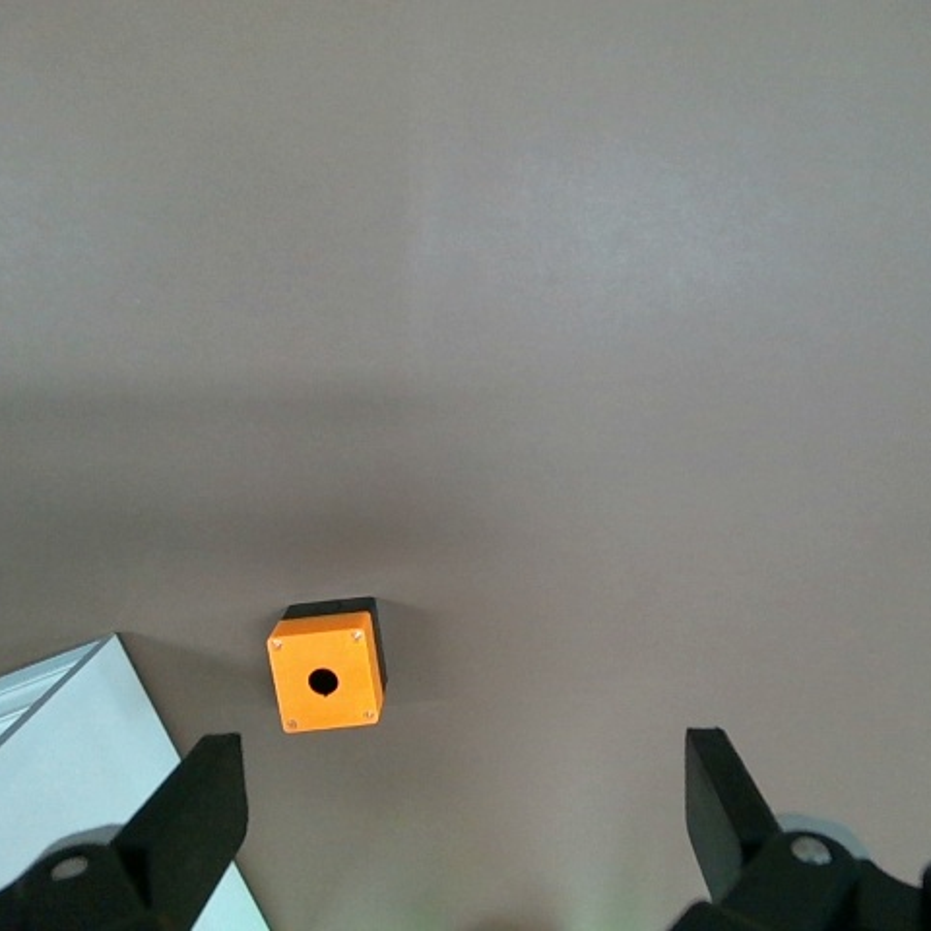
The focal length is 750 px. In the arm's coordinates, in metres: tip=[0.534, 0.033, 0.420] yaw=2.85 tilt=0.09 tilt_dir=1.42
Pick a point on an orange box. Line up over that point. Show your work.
Orange box: pixel (326, 660)
Spot straight below the gripper: (488, 433)
Offset right in the image ≈ -0.122 m
Offset up in the image ≈ -0.158 m
Image right, in the arm's axes = (cos(yaw), sin(yaw)) = (cos(2.85), sin(2.85)) = (-0.958, 0.287)
Image up, in the arm's axes = (-sin(yaw), cos(yaw)) = (-0.287, -0.958)
Move = offset right · image right + offset up · image up = -0.122 · (-0.958, 0.287) + (-0.158) · (-0.287, -0.958) = (0.162, 0.116) m
Goal = tip + move = (0.534, 0.033) + (0.162, 0.116) = (0.696, 0.149) m
Distance to move = √(0.162² + 0.116²) = 0.199 m
Lined up to begin with (within 0.02 m)? 0.199 ≥ 0.02, so no
